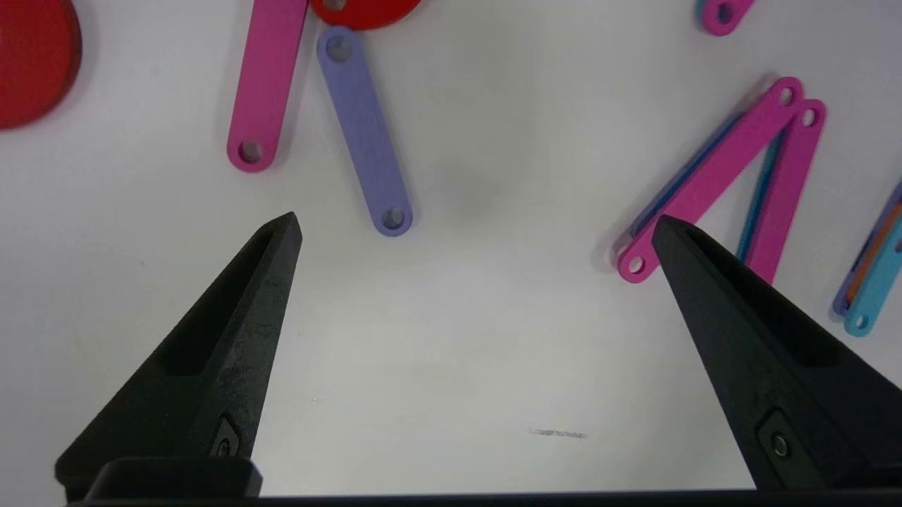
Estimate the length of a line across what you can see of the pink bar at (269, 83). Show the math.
Real span ~ 1.9 cm
Edges: (239, 78), (290, 88)
Span in the image = sqrt((290 - 239)**2 + (88 - 78)**2) = 52 px
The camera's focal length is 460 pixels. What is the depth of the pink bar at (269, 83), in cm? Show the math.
Depth = focal length * real span / span in the image = 460 * 1.9 / 52 = 16.8 cm
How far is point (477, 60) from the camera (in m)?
0.200
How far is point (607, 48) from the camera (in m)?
0.213
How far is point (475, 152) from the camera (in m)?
0.209
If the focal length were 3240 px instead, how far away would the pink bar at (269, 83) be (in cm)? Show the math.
Depth = focal length * real span / span in the image = 3240 * 1.9 / 52 = 118.4 cm
